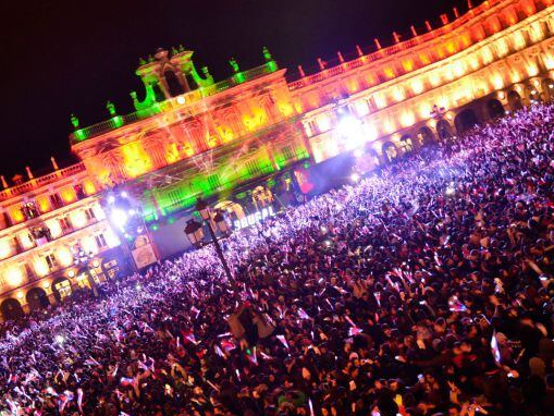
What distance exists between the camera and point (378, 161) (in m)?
48.7

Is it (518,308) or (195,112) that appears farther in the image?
(195,112)

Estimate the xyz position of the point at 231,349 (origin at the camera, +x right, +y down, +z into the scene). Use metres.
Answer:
(-0.99, 2.99, 10.66)

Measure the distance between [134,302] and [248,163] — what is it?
24373 mm

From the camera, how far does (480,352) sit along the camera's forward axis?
675cm

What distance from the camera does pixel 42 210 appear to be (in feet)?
148

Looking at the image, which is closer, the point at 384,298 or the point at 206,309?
the point at 384,298

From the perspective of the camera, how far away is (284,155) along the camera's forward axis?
45.8 metres

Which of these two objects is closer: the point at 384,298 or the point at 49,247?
the point at 384,298

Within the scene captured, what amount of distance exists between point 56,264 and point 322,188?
1000 inches

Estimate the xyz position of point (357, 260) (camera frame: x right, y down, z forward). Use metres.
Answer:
(2.05, 1.35, 13.26)

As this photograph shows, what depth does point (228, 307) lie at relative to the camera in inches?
553

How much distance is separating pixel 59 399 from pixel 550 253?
434 inches

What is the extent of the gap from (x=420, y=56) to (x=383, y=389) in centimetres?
5453

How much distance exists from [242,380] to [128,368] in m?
3.90

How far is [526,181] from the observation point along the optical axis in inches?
547

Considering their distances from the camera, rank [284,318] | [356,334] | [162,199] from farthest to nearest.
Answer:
[162,199] → [284,318] → [356,334]

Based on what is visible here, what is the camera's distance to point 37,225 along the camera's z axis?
146ft

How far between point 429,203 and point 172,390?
10.4 metres

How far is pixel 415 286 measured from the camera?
33.7 ft

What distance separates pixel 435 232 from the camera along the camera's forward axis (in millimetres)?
13186

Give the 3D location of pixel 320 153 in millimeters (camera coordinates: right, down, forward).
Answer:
(4276, -5577, 50864)

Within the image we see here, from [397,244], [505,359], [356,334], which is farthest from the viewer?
[397,244]
